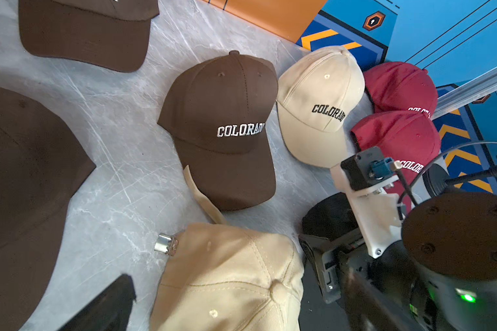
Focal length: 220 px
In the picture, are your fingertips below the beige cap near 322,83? Yes.
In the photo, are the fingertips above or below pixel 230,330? Above.
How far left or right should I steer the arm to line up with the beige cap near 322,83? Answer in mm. 151 mm right.
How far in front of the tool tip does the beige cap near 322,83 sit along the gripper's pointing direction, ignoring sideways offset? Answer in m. 0.357 m.
